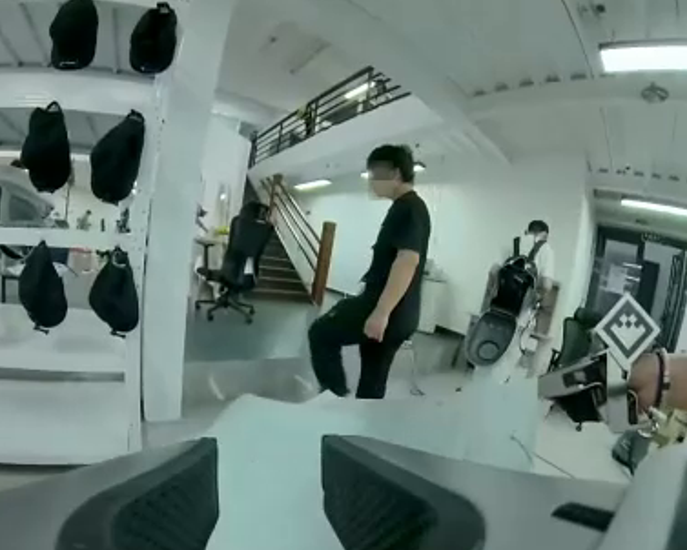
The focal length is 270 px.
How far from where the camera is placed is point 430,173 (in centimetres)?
436.7

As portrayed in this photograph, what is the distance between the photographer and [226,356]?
166.6 centimetres

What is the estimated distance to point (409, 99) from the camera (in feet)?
10.291

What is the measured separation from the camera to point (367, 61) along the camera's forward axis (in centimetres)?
193.4

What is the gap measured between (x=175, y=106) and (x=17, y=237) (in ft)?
3.077

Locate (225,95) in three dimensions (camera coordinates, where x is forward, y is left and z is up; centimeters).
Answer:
(554.8, 248.8, 431.2)

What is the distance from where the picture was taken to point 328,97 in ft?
15.311

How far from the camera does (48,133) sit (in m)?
0.426

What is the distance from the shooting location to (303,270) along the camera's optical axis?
467.1 cm

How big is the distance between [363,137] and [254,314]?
2.776 meters

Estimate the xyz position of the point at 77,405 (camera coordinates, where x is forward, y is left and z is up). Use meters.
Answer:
(0.845, 1.272, -0.634)

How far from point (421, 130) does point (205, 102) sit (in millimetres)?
2643

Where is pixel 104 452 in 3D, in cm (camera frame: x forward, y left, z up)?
(68.8, 91.7, -71.7)

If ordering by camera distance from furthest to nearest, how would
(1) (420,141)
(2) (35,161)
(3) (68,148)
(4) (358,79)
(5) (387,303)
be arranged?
(4) (358,79)
(1) (420,141)
(5) (387,303)
(3) (68,148)
(2) (35,161)

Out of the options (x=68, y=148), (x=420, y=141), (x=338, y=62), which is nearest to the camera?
(x=68, y=148)

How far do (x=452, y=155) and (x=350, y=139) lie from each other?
60.05 inches

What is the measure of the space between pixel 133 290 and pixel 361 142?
146.68 inches

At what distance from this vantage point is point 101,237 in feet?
2.019

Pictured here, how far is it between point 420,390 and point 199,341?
2025 mm

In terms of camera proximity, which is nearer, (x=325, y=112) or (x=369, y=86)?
(x=369, y=86)

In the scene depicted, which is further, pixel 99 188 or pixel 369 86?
pixel 369 86

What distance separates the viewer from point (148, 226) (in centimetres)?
104.6

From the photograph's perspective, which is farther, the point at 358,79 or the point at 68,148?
the point at 358,79
